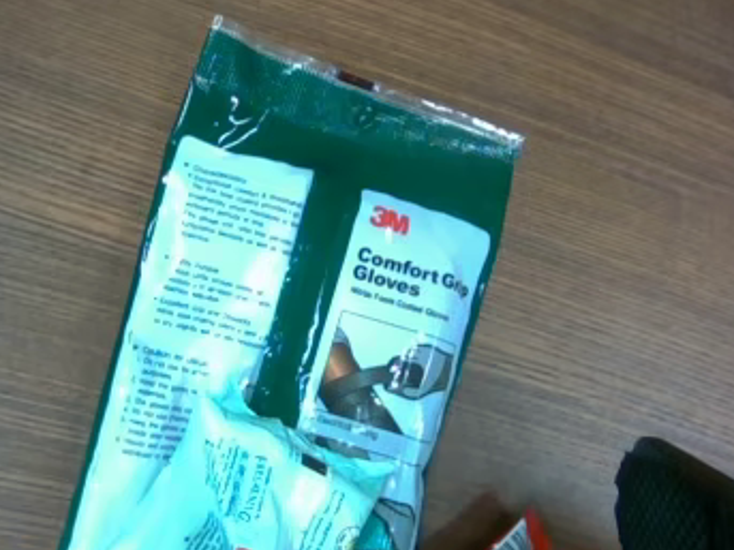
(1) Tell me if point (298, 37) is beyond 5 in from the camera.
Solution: yes
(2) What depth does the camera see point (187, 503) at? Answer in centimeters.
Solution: 23 cm
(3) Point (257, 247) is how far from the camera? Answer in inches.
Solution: 10 in
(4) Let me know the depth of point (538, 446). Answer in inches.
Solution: 12 in
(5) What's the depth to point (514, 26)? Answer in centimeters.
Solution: 31 cm
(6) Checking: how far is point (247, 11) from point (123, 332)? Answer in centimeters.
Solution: 13 cm
